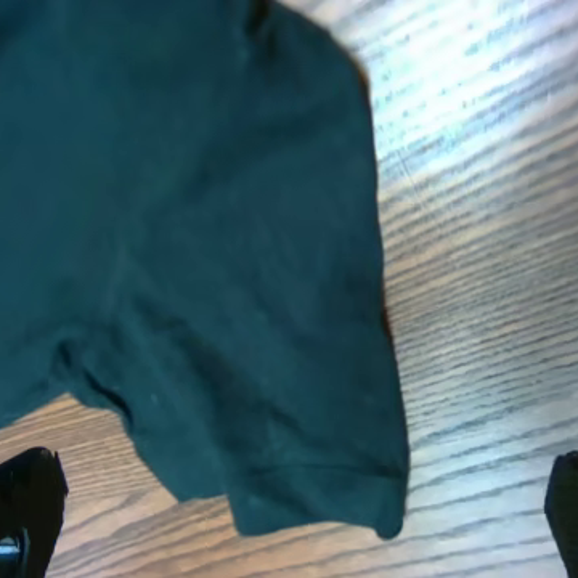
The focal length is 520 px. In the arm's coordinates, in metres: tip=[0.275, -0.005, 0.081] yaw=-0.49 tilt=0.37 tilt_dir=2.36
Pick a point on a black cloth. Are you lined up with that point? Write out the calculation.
Black cloth: pixel (87, 182)
Spot straight below the gripper: (398, 311)
Error right in the picture ≈ -0.126 m
Error up in the picture ≈ 0.037 m
Picture right, in the arm's axes = (cos(yaw), sin(yaw)) = (cos(-0.49), sin(-0.49)) = (0.882, -0.471)
Picture up, in the arm's axes = (-sin(yaw), cos(yaw)) = (0.471, 0.882)
Move = error right × picture right + error up × picture up = -0.126 × (0.882, -0.471) + 0.037 × (0.471, 0.882) = (-0.094, 0.092) m
Goal = tip + move = (0.275, -0.005) + (-0.094, 0.092) = (0.181, 0.087) m
Length of the move = √((-0.094)² + 0.092²) = 0.132 m
Lined up (within 0.02 m)? 0.132 ≥ 0.02, so no
